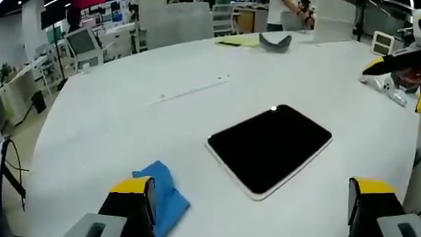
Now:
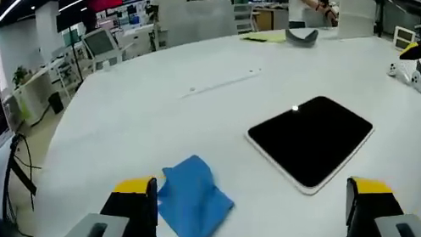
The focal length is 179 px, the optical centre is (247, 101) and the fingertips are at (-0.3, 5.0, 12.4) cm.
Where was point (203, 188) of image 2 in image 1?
[164, 190]
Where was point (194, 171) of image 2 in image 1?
[157, 174]
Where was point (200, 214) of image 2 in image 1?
[160, 213]
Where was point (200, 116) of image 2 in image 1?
[168, 123]
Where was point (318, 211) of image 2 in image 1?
[266, 215]
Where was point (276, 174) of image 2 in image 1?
[229, 180]
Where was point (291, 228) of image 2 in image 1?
[239, 229]
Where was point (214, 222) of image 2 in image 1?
[172, 220]
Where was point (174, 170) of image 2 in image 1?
[141, 173]
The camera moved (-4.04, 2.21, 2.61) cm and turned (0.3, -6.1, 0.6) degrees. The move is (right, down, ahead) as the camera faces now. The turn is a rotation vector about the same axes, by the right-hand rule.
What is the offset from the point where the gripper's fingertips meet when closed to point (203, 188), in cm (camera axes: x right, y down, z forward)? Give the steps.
Same point in image 1: (164, 190)
Lens distortion: too large to triangulate
Depth ≈ 20.9 cm
Right of the camera ≈ -5.7 cm
Down from the camera ≈ 11.4 cm
From the fingertips = (right, down, depth) - fingertips = (-5.7, 11.4, 20.9) - (-0.3, 5.0, 12.4) = (-5.4, 6.4, 8.5) cm
Between the fingers? no
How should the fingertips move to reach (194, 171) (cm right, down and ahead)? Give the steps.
Same point in image 1: (157, 174)
Lens distortion: too large to triangulate
Depth ≈ 22.9 cm
Right of the camera ≈ -7.4 cm
Down from the camera ≈ 9.8 cm
From the fingertips = (right, down, depth) - fingertips = (-7.4, 9.8, 22.9) - (-0.3, 5.0, 12.4) = (-7.1, 4.8, 10.5) cm
Between the fingers? no
